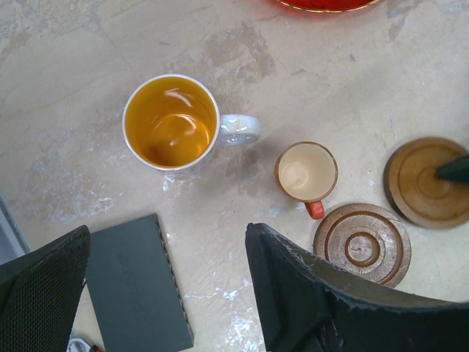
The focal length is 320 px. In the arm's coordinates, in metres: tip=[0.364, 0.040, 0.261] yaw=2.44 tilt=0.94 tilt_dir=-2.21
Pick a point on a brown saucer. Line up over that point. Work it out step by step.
Brown saucer: at (438, 204)
Spot straight below the gripper: (198, 219)
Error right in the picture ≈ 0.281 m
Error up in the picture ≈ 0.020 m
Picture right, in the arm's axes = (cos(yaw), sin(yaw)) = (cos(2.44), sin(2.44)) = (-0.764, 0.645)
Picture up, in the arm's axes = (-sin(yaw), cos(yaw)) = (-0.645, -0.764)
Move = error right × picture right + error up × picture up = 0.281 × (-0.764, 0.645) + 0.020 × (-0.645, -0.764) = (-0.228, 0.166) m
New position = tip + move = (0.364, 0.040) + (-0.228, 0.166) = (0.136, 0.206) m
Length of the move = √((-0.228)² + 0.166²) = 0.282 m
Lined up before the move (within 0.02 m)? 0.282 ≥ 0.02, so no
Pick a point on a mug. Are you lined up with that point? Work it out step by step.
Mug: at (305, 170)
Spot straight below the gripper: (198, 219)
Error right in the picture ≈ 0.117 m
Error up in the picture ≈ 0.053 m
Picture right, in the arm's axes = (cos(yaw), sin(yaw)) = (cos(2.44), sin(2.44)) = (-0.764, 0.645)
Picture up, in the arm's axes = (-sin(yaw), cos(yaw)) = (-0.645, -0.764)
Move = error right × picture right + error up × picture up = 0.117 × (-0.764, 0.645) + 0.053 × (-0.645, -0.764) = (-0.124, 0.035) m
New position = tip + move = (0.364, 0.040) + (-0.124, 0.035) = (0.240, 0.075) m
Length of the move = √((-0.124)² + 0.035²) = 0.129 m
Lined up (within 0.02 m)? 0.129 ≥ 0.02, so no
